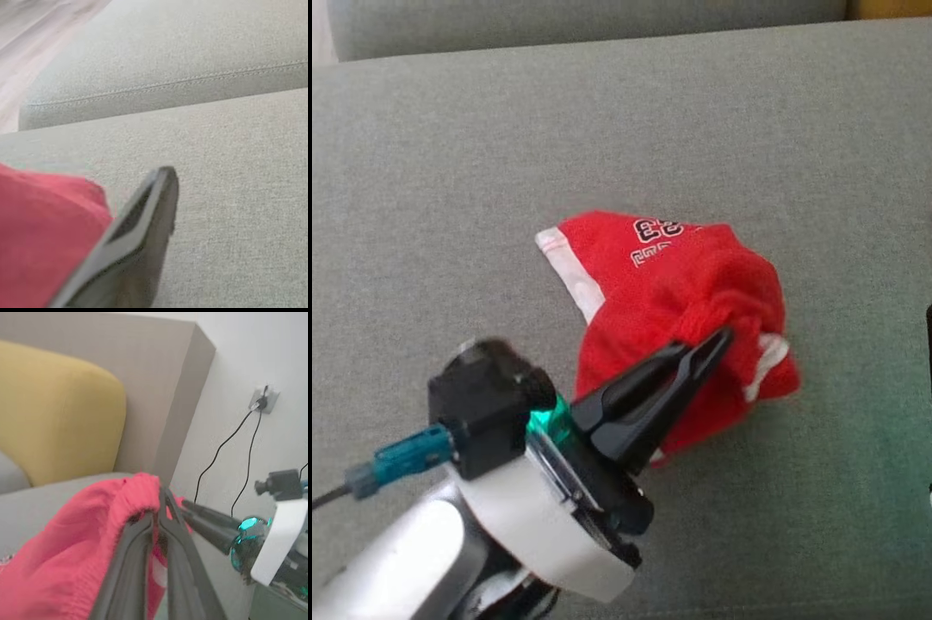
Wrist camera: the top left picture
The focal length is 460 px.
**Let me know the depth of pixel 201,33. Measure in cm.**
68.8

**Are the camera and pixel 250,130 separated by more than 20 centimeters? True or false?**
True.

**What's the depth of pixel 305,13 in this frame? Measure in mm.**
655

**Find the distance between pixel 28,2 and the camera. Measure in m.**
3.368

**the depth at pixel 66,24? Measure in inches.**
100.2

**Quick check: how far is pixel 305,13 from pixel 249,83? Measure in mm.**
165

